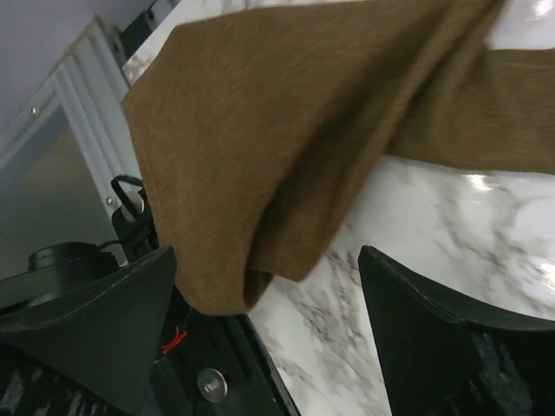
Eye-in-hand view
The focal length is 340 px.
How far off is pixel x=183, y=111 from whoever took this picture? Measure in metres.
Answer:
0.268
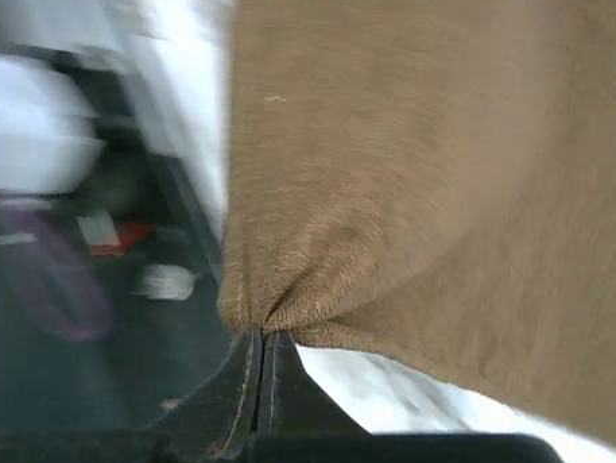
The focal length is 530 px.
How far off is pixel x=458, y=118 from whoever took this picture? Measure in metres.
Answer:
0.332
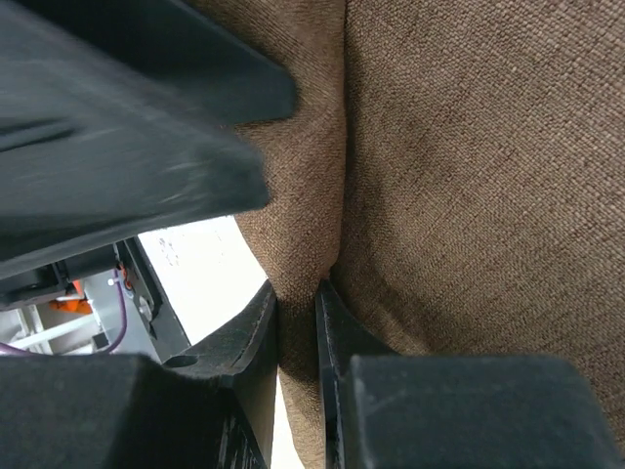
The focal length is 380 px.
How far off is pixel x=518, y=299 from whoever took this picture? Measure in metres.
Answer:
0.104
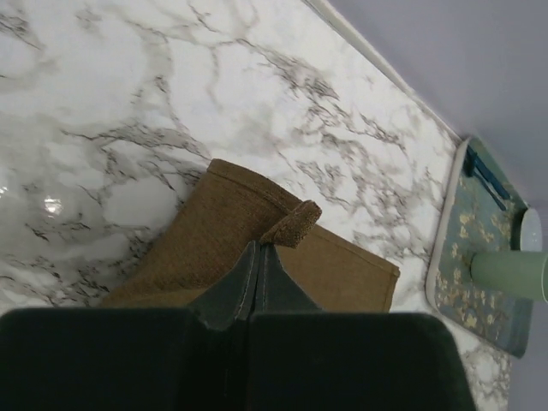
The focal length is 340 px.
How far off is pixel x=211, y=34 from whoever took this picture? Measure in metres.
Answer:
0.285
